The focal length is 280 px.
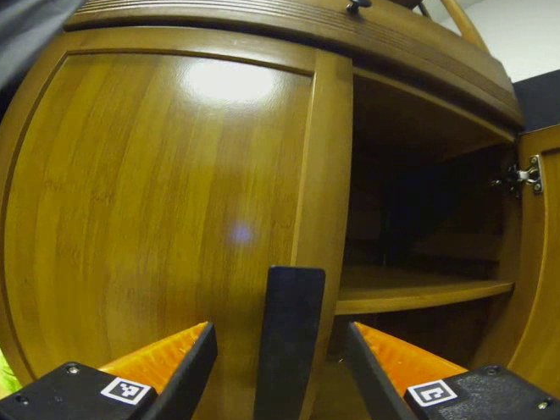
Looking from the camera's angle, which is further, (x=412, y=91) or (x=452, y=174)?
(x=452, y=174)

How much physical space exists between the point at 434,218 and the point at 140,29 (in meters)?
0.492

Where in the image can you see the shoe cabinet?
(285, 5)

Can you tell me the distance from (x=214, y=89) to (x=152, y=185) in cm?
7.8

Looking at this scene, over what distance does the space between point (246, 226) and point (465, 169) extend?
369mm

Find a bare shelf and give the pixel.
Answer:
(412, 289)

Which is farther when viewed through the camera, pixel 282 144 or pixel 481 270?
pixel 481 270

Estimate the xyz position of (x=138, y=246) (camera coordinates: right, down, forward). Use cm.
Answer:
(-7.9, 2.4, 13.6)

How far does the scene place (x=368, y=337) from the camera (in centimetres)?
12.2

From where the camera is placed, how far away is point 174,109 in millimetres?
146

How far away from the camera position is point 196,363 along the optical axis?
0.104 m

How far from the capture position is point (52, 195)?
123 mm

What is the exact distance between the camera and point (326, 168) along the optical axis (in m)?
0.163

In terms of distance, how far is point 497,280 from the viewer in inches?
10.09

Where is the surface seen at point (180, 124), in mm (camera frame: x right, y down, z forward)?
(-60, -57, 146)

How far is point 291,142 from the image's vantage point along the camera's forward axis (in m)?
0.161

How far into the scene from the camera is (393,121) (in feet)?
0.913

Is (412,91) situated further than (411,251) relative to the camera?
No

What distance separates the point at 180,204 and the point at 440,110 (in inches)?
10.16
